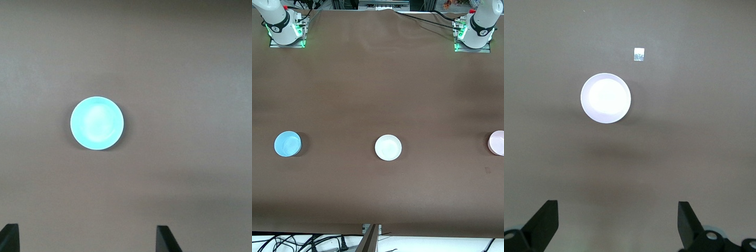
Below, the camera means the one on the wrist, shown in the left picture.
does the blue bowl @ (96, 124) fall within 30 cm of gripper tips no
